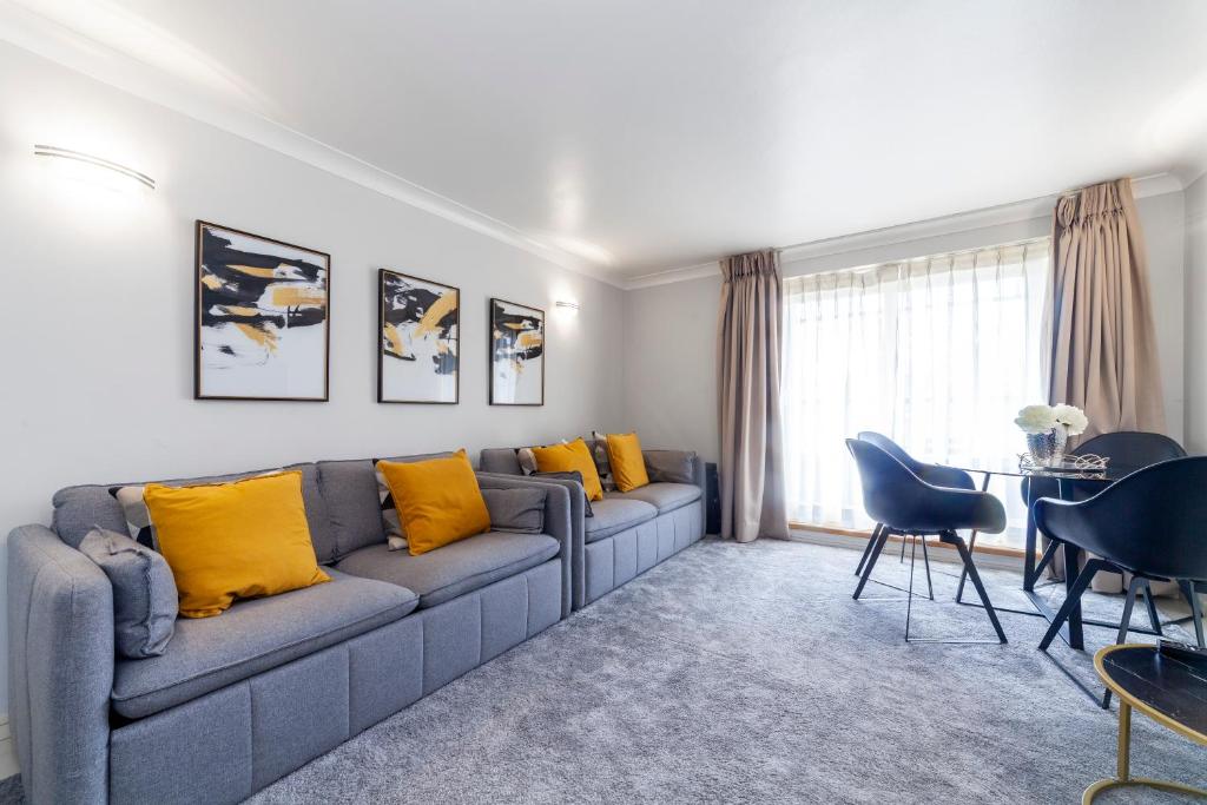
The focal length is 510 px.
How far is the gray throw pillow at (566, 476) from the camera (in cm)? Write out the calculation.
Endpoints: (531, 471), (592, 516)
Real span ≈ 48.3 cm
Span in pixels = sqrt((592 - 531)^2 + (516 - 471)^2) = 76 px
Depth = focal length * real span / span in pixels = 510 * 48.3 / 76 = 324.1 cm
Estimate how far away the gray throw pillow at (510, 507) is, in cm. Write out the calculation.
Endpoints: (481, 495), (546, 495)
Real span ≈ 34.7 cm
Span in pixels = 546 - 481 = 65 px
Depth = focal length * real span / span in pixels = 510 * 34.7 / 65 = 272.3 cm
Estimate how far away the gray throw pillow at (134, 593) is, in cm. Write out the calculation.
Endpoints: (96, 526), (147, 657)
Real span ≈ 36.6 cm
Span in pixels = sqrt((147 - 96)^2 + (657 - 526)^2) = 141 px
Depth = focal length * real span / span in pixels = 510 * 36.6 / 141 = 132.4 cm
